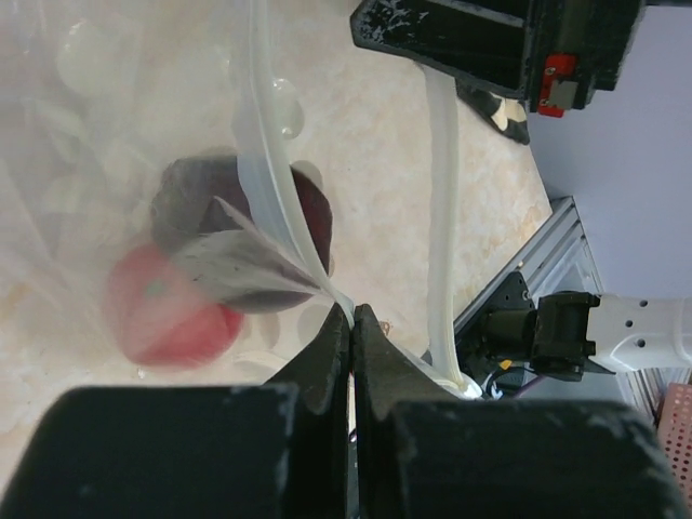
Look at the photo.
Give me the range from the camera to point column 284, row 66.
a) 10.5 centimeters
b) 38.4 centimeters
c) 20.1 centimeters
d) 5.5 centimeters
Answer:
b
Need depth of point column 195, row 169 from the camera.
a) 33.1 centimeters
b) 58.7 centimeters
c) 184.6 centimeters
d) 104.1 centimeters
Answer:
a
Please report how much more distance separates the camera from point column 661, row 37 than from point column 105, row 176.
a) 32.7 centimeters
b) 15.9 centimeters
c) 47.0 centimeters
d) 22.8 centimeters
Answer:
d
What is the depth value of point column 664, row 24?
a) 51.4 centimeters
b) 36.2 centimeters
c) 25.5 centimeters
d) 72.9 centimeters
Answer:
a
Which is more close to camera, point column 163, row 171 or point column 457, row 288?
a) point column 457, row 288
b) point column 163, row 171
Answer:
b
